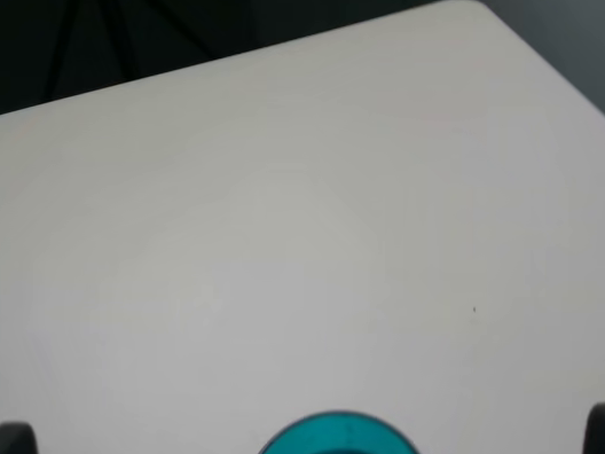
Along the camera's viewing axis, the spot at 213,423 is 36.7 cm out.
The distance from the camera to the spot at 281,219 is 45.7 cm.
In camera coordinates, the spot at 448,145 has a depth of 48.4 cm.
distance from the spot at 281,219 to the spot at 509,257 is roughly 14.5 cm
